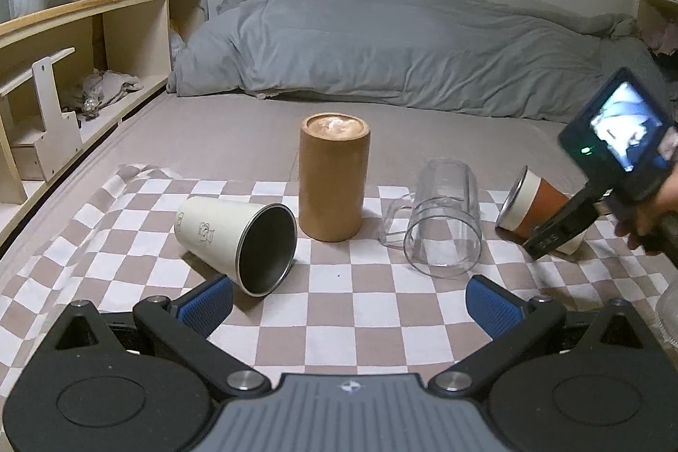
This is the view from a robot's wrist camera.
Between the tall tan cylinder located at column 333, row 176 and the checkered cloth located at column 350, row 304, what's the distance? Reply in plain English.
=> 12.1 cm or so.
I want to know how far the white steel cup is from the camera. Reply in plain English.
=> 26.5 cm.
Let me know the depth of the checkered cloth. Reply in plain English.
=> Its depth is about 30.8 cm.
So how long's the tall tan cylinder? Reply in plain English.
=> Somewhere around 13.6 cm.
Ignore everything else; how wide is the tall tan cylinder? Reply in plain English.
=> Looks like 6.8 cm.
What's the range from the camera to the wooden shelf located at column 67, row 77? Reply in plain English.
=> Its depth is about 70.1 cm.
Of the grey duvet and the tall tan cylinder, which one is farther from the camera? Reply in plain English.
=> That would be the grey duvet.
